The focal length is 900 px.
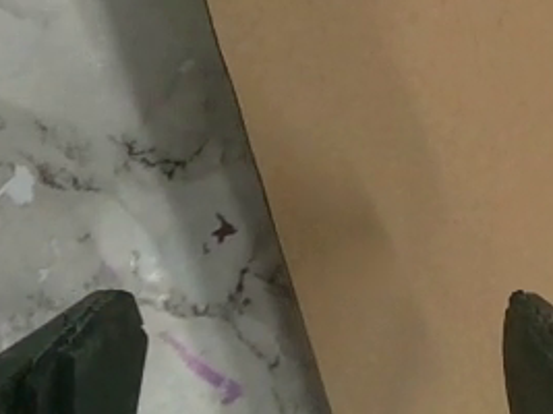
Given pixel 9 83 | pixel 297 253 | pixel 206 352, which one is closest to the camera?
pixel 297 253

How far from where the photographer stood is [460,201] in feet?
0.576

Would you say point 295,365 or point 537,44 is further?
point 295,365

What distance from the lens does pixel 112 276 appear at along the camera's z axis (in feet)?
0.658

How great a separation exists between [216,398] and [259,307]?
0.024m

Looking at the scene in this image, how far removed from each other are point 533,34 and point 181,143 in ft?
0.260

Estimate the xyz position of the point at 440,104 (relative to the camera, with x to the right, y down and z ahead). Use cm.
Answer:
(3.1, -1.9, 16.9)

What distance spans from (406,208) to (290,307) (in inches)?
2.34

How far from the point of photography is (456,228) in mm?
177

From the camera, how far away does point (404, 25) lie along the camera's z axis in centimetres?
16.2

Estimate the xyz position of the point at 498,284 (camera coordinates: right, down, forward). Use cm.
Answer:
(4.6, 1.6, 18.4)

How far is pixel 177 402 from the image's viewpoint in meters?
0.213

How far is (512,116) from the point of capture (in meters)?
0.176

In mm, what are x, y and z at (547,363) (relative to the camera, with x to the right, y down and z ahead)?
(34, 19, 109)

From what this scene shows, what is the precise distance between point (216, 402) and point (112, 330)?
0.091 m

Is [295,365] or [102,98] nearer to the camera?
[102,98]

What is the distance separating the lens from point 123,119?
7.68 inches

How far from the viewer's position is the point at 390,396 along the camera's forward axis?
180 millimetres

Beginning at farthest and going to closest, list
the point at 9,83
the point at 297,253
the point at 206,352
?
the point at 206,352
the point at 9,83
the point at 297,253

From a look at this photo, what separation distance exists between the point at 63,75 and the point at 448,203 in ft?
0.271

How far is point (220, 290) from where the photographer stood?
21.2cm

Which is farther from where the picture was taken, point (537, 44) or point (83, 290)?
point (83, 290)
